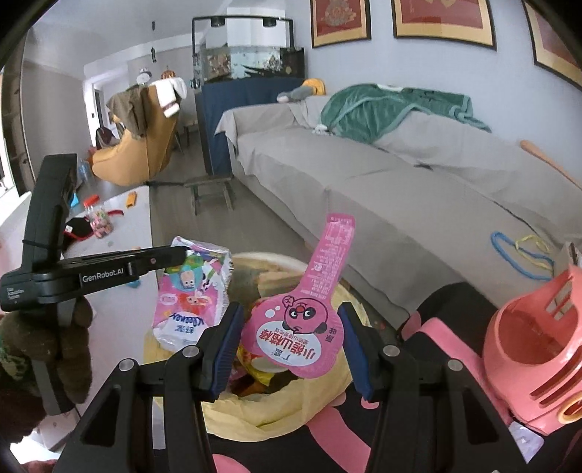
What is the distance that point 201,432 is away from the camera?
4.0 cm

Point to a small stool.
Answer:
[210, 190]

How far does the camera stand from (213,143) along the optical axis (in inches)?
66.59

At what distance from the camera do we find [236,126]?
4.892ft

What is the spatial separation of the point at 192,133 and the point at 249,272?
4.144m

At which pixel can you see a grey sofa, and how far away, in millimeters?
[402,182], 783 millimeters

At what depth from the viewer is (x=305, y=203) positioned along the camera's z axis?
0.949 metres

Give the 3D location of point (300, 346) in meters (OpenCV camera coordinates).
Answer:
(0.005, 0.051, 0.098)

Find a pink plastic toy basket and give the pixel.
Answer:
(531, 349)

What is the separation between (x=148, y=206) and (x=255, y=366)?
2.535 feet

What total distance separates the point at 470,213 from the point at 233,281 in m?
0.745

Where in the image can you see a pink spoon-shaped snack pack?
[298, 330]

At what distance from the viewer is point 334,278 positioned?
124mm

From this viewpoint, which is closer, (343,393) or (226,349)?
(226,349)

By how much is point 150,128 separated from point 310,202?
4.081 ft

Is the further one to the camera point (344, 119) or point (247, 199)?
point (247, 199)

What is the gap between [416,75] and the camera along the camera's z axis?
967 millimetres

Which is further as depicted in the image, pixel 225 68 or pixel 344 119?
pixel 225 68

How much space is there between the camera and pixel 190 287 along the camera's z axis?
0.194 meters

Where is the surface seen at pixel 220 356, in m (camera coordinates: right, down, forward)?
(-0.026, 0.044, 0.073)

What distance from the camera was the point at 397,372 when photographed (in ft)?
0.194
